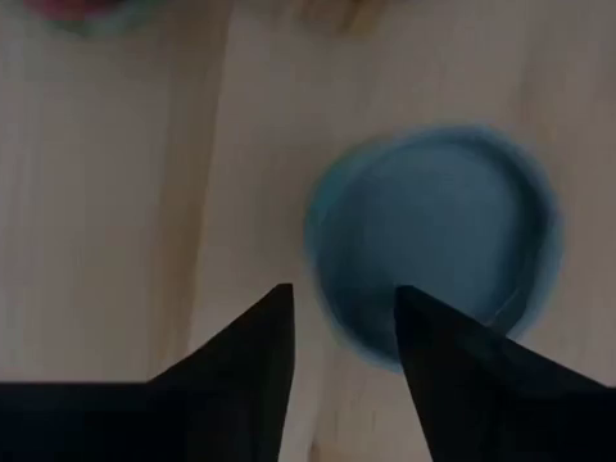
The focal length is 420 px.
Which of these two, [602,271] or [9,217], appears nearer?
[9,217]

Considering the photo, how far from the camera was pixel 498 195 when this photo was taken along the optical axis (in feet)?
0.35

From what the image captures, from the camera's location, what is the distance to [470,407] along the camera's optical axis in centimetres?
6.7

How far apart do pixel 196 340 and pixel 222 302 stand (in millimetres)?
16

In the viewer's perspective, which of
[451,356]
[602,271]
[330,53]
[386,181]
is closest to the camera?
[451,356]

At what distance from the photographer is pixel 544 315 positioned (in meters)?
0.15

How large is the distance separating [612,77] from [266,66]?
4.59 inches

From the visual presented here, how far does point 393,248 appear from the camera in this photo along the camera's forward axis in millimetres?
107

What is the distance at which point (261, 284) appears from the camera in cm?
13.5

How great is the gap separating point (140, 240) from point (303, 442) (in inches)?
3.54

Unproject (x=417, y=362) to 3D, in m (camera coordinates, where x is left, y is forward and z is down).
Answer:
(-0.023, 0.088, 0.028)

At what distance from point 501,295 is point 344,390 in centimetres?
6.5

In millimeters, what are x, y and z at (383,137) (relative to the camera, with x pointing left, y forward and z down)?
(-24, 132, -30)

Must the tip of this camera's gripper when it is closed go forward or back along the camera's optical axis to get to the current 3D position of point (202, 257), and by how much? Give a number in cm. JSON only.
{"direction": "forward", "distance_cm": 2.2}

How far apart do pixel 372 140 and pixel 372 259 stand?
44 millimetres

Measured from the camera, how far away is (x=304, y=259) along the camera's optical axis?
13.6 centimetres

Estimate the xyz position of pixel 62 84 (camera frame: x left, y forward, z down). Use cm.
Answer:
(7.0, 11.9, -4.2)

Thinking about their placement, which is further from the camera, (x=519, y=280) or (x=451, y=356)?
(x=519, y=280)

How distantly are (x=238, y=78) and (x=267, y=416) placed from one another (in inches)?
3.73

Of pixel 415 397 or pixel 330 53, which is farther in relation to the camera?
pixel 330 53

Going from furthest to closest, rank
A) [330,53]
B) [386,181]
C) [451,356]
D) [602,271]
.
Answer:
[602,271], [330,53], [386,181], [451,356]

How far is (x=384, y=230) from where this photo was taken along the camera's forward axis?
10.6 cm

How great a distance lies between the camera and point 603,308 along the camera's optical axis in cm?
15.3

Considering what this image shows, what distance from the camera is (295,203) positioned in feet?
0.43

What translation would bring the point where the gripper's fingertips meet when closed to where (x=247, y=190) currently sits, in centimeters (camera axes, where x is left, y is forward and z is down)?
(3.0, 2.1, -3.3)

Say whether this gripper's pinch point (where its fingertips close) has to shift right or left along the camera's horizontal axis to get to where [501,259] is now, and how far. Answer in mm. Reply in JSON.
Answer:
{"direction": "right", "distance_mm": 40}

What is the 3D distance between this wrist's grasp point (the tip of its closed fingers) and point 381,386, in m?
0.05
